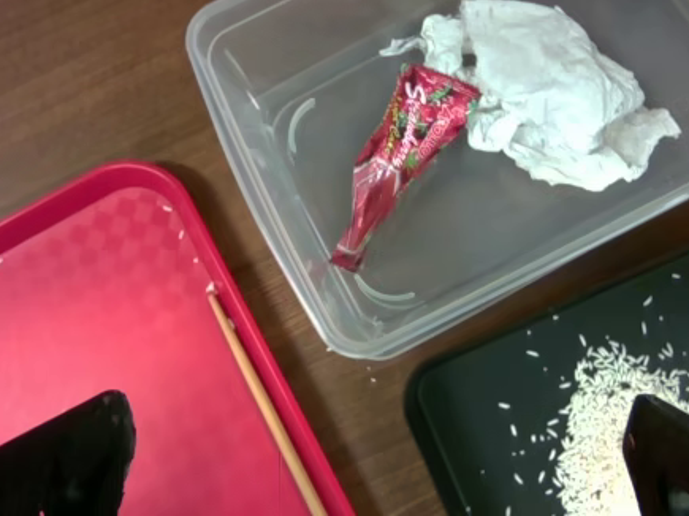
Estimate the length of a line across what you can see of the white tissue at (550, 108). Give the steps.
Actual size ≈ 15.0 cm
Edge pixels: (450, 17), (630, 181)
Apparent size = √((630 - 450)² + (181 - 17)²) = 244 px
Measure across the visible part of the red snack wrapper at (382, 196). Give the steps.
Actual size ≈ 13.3 cm
Edge pixels: (346, 268), (445, 75)
Apparent size = √((445 - 346)² + (268 - 75)²) = 217 px
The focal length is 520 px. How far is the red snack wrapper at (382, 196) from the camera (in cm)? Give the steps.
Distance = focal length × actual size / apparent size = 520 × 13.3 / 217 = 31.9 cm
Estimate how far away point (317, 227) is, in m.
0.328
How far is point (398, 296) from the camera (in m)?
0.318
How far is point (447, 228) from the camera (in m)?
0.326
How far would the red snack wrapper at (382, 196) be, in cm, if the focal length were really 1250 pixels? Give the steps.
Distance = focal length × actual size / apparent size = 1250 × 13.3 / 217 = 76.6 cm
